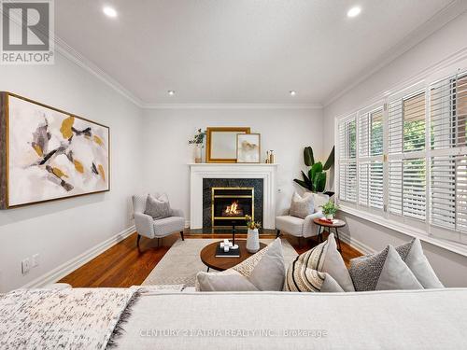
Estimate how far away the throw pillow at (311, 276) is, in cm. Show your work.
Endpoints: (283, 290), (343, 290)
True span: about 27.3 cm
Span in pixels = 343 - 283 = 60 px
Focal length: about 210 px
Depth = focal length * true span / span in pixels = 210 * 27.3 / 60 = 95.5 cm
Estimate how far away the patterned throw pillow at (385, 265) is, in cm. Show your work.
Endpoints: (350, 260), (423, 288)
True span: about 35.2 cm
Span in pixels = sqrt((423 - 350)^2 + (288 - 260)^2) = 78 px
Depth = focal length * true span / span in pixels = 210 * 35.2 / 78 = 94.8 cm
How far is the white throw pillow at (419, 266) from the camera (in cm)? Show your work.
Endpoints: (407, 242), (431, 288)
True span: about 25.3 cm
Span in pixels = sqrt((431 - 407)^2 + (288 - 242)^2) = 52 px
Depth = focal length * true span / span in pixels = 210 * 25.3 / 52 = 102.2 cm
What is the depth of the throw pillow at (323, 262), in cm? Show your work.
Endpoints: (284, 288), (355, 289)
True span: about 34.6 cm
Span in pixels = sqrt((355 - 284)^2 + (289 - 288)^2) = 71 px
Depth = focal length * true span / span in pixels = 210 * 34.6 / 71 = 102.3 cm
